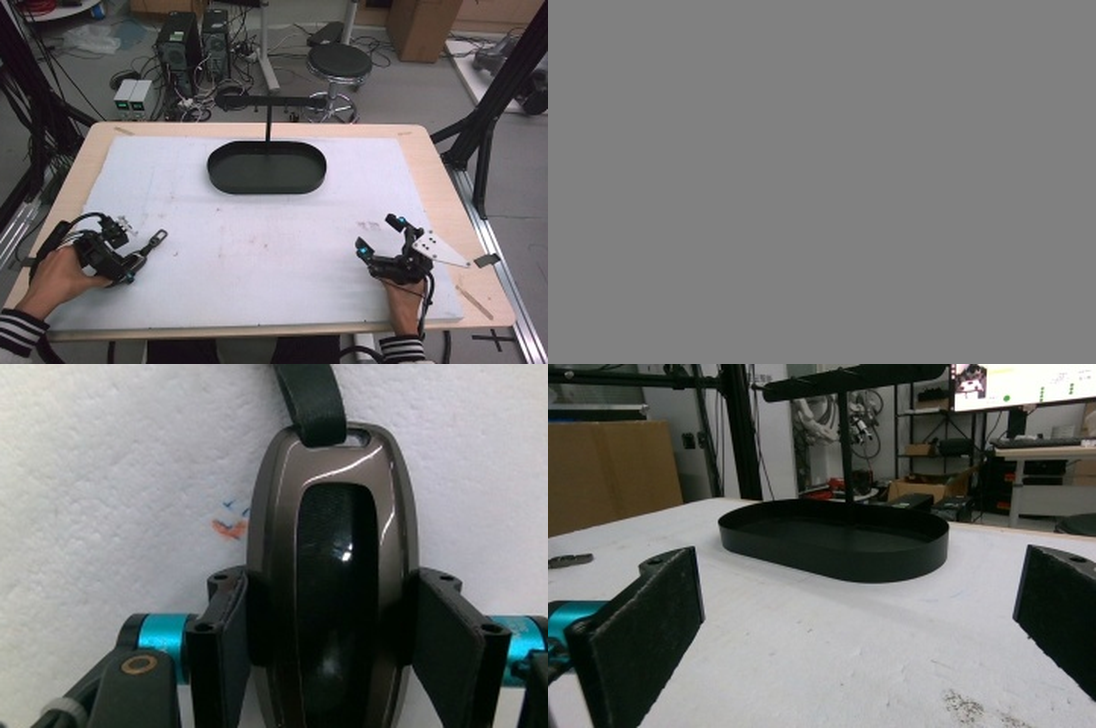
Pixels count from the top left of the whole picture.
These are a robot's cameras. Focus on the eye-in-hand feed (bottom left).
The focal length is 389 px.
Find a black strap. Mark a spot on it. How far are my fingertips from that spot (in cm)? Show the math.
Where the fingertips would meet: at (325, 603), depth: about 11.4 cm
Black strap: at (307, 395), depth: about 7.8 cm
Forward = object depth - fingertip depth = 7.8 - 11.4 = -3.6 cm
Right of the fingertips: about -0.7 cm
Down from the fingertips: about -4.4 cm
Straight-line distance = sqrt(forward^2 + right^2 + down^2) = sqrt((-3.6)^2 + (-0.7)^2 + (-4.4)^2) = 5.7 cm
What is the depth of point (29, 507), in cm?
10.3
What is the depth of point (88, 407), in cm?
10.0
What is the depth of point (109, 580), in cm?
10.6
